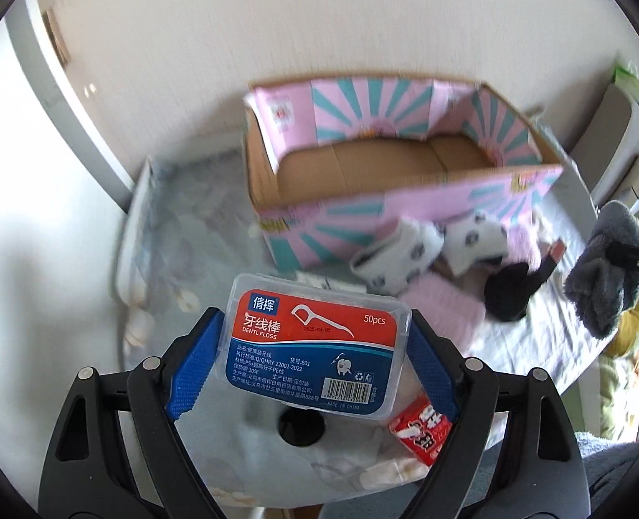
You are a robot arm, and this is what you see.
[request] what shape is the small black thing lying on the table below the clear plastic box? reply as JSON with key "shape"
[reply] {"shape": "round"}
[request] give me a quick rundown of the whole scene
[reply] A black gripper with blue pads is around a clear plastic box with a red and blue label, above a table with a pale grey cover. Behind it is an open cardboard box with pink and teal rays, with socks or similar soft items in white, pink and black in front of it. A small red packet and a round black object are also on the table, and a grey fuzzy item is off to the right.
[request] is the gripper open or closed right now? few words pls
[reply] partly open, around a plastic box
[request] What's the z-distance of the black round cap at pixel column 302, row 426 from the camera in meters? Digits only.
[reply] 0.179
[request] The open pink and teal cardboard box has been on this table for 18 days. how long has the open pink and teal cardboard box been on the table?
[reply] It has been there for 18 days.
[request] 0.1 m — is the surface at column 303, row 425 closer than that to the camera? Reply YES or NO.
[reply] NO
